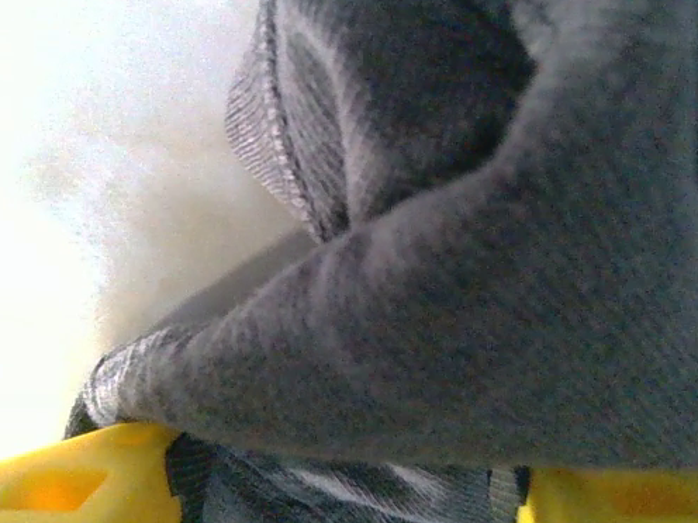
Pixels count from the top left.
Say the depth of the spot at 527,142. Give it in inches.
2.3

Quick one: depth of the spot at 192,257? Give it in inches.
3.4

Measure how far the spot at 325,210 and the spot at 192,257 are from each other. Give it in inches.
1.0

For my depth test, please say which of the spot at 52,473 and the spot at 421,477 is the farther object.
spot at 421,477

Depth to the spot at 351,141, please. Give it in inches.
2.7

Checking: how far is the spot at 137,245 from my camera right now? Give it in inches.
3.4

